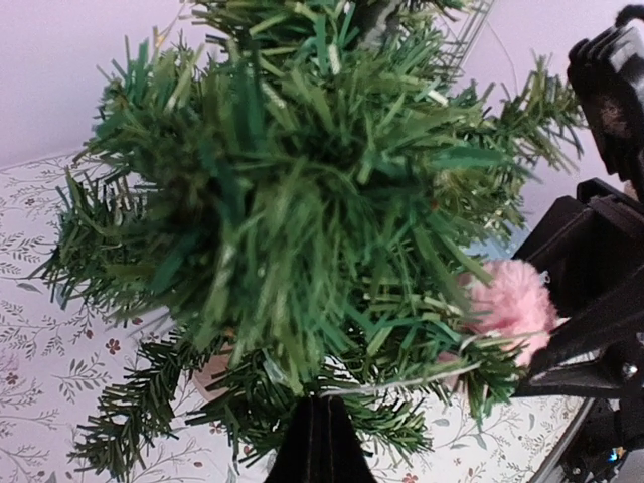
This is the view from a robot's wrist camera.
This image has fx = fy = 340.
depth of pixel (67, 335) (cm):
29
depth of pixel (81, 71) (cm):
37
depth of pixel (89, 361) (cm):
28
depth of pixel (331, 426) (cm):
8
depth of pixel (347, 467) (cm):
6
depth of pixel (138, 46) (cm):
39
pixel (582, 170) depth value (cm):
52
